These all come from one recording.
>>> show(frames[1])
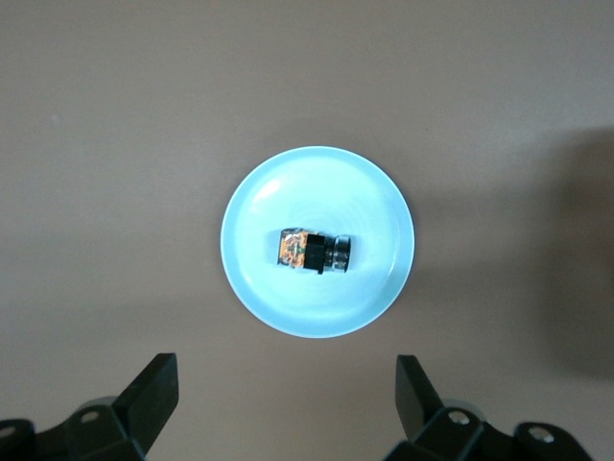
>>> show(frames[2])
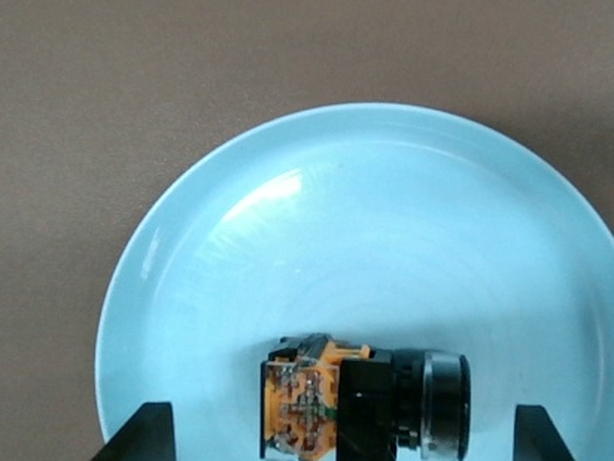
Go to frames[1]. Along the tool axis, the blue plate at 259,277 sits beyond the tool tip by 21.4 cm.
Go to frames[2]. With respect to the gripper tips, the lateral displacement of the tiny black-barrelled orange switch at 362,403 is 0.5 cm right.
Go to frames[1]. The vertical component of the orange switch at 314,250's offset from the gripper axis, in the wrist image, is 3.1 cm up.
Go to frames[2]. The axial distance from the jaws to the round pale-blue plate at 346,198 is 4.1 cm.
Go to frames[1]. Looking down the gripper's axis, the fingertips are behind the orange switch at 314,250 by 18.4 cm.
